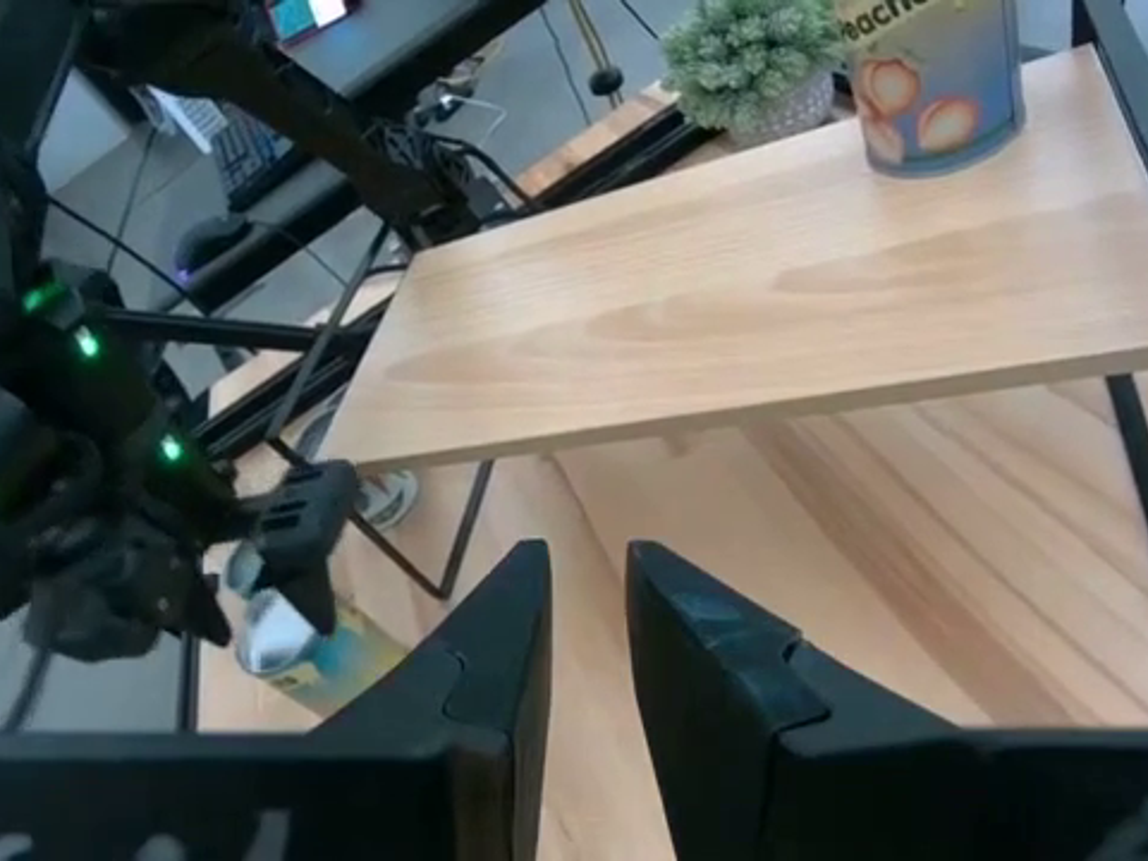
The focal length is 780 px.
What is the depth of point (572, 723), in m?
0.43
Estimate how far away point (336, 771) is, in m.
0.04
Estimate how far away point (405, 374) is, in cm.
46.2
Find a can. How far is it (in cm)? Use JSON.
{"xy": [936, 60], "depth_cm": 31.6}
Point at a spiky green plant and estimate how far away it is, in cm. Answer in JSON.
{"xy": [749, 46], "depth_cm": 60.7}
